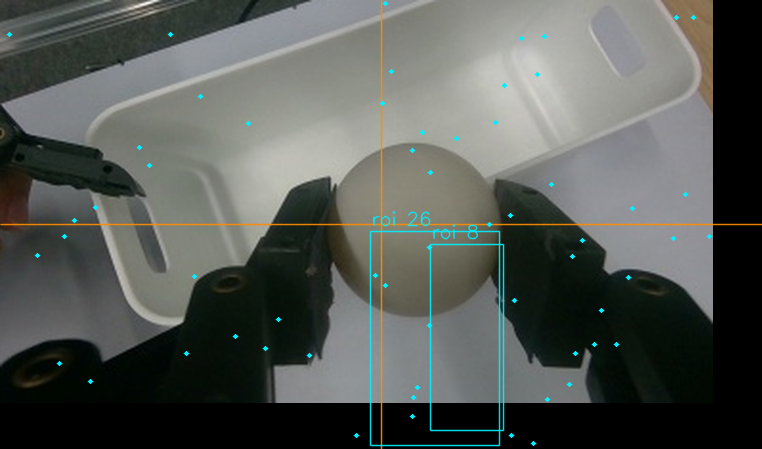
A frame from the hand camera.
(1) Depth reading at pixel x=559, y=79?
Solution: about 27.9 centimetres
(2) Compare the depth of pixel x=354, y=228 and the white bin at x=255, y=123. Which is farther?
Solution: the white bin at x=255, y=123
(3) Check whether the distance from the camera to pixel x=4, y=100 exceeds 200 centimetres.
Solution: no
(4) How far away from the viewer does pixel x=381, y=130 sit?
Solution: about 28.1 centimetres
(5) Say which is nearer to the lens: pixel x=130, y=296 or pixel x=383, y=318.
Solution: pixel x=130, y=296
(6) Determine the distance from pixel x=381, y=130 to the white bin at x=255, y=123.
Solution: about 8.5 centimetres
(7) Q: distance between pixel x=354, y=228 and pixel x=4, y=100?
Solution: about 129.4 centimetres
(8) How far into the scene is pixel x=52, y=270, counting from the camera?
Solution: about 26.3 centimetres
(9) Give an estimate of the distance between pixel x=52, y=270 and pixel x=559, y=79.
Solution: about 35.2 centimetres
